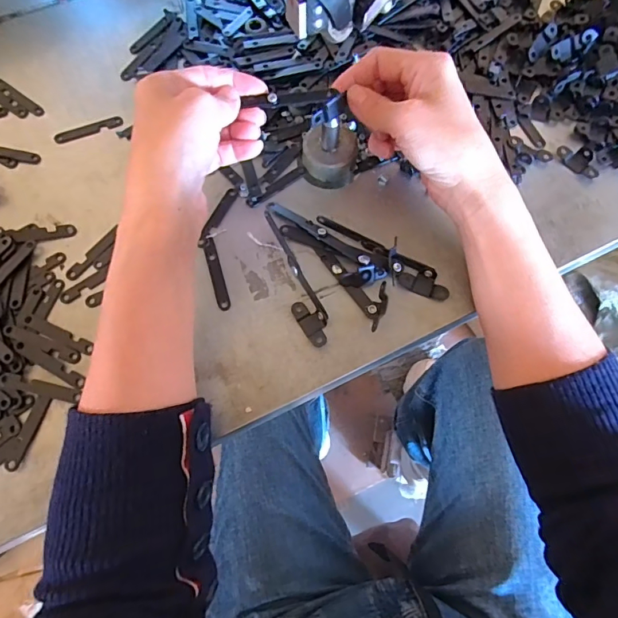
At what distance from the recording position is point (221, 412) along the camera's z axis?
0.909 ft

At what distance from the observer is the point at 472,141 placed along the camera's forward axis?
0.25m

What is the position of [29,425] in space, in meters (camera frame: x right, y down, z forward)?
(-0.173, 0.072, 0.274)

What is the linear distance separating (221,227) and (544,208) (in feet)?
0.77

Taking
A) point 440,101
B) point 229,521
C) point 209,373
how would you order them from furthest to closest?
1. point 229,521
2. point 209,373
3. point 440,101

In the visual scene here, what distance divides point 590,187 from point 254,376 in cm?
27.9

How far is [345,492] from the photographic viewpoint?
1038mm

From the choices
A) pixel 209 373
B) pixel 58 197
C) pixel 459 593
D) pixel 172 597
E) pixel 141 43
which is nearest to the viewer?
pixel 172 597

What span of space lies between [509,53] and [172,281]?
32.7cm

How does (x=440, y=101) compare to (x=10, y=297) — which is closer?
(x=440, y=101)

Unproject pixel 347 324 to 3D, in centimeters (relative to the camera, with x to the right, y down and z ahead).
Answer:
(2.6, 1.0, 29.5)

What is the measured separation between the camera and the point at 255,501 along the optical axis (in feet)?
1.67

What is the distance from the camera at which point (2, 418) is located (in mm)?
275

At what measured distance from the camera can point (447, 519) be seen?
47.8cm

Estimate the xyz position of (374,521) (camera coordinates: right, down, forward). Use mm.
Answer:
(151, 496, 1032)

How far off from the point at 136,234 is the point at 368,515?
3.260 ft

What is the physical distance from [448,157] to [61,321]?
0.27 metres

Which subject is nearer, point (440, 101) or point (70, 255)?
point (440, 101)

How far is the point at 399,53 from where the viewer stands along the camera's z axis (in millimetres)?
268

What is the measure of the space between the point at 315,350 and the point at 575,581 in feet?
0.64

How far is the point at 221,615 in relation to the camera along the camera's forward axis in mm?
460

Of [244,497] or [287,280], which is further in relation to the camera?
[244,497]

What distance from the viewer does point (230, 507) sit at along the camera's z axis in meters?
0.52
